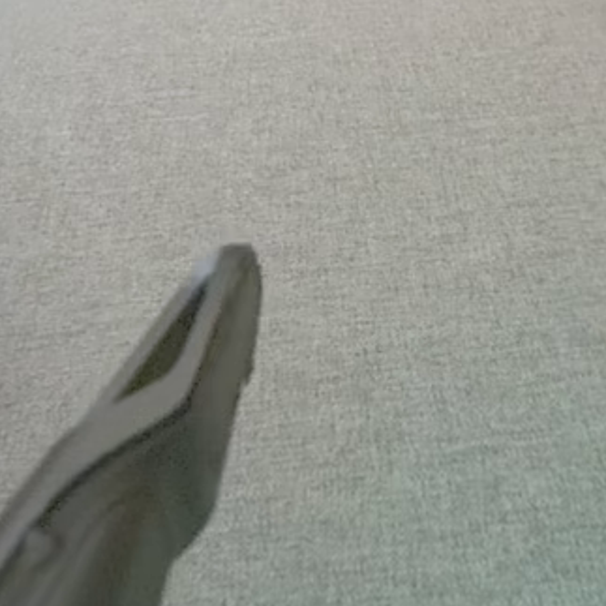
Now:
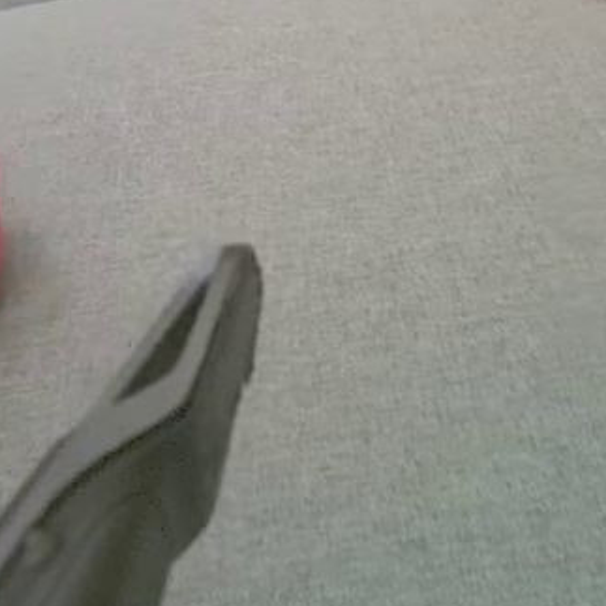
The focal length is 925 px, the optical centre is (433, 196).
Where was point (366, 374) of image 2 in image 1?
[326, 517]
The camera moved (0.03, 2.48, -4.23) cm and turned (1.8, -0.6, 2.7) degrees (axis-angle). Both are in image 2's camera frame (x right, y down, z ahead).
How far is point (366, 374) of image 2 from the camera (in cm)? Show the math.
In image 1: (326, 517)
Lens distortion: small
Without the rotation = (326, 517) rotated by (-1.8, 0.6, -2.7) degrees = (351, 554)
Shift in y = 554 - 374 = 180 px
Pixels from centre = 554 - 196 = 358 px
Depth = (focal length × move down - pixels from centre × move ahead) / shift = (925 × 2.48 - 358 × (-4.23)) / 180 = (2294 - (-1514.34)) / 180 = 3808.34 / 180 = 21.2 cm
